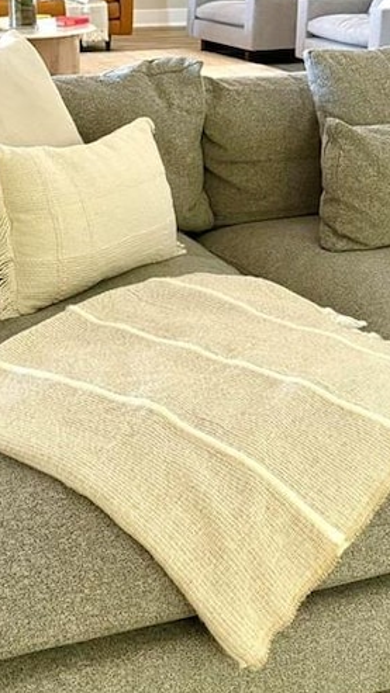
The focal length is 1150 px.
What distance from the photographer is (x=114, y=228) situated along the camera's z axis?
2309 millimetres

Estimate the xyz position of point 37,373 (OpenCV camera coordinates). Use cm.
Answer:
(-25, 4, 181)

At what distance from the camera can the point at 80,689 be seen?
4.74ft

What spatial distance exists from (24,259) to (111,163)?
0.33m

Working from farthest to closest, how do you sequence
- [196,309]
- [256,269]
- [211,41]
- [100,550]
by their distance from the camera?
[211,41]
[256,269]
[196,309]
[100,550]

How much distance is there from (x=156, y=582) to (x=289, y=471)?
0.80 feet

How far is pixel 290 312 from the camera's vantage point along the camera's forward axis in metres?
2.10

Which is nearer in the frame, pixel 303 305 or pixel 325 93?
pixel 303 305

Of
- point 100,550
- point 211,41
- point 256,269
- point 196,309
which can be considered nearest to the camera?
point 100,550

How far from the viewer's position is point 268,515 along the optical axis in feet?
5.01

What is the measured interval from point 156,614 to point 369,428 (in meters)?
0.42

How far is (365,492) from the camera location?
1.59 meters

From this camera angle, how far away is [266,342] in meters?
1.94

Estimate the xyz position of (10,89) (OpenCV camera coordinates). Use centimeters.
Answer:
(-40, -56, 243)

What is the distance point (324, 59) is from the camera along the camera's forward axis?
2757mm

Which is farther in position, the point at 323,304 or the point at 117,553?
the point at 323,304

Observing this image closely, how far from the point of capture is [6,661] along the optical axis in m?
1.44

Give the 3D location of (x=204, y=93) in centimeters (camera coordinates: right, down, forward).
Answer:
(3, -62, 279)

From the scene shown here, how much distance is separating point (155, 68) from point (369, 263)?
719 millimetres

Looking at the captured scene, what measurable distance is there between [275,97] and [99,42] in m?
5.89

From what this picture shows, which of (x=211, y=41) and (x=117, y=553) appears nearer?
(x=117, y=553)

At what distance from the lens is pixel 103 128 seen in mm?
2627

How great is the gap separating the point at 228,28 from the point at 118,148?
611 cm
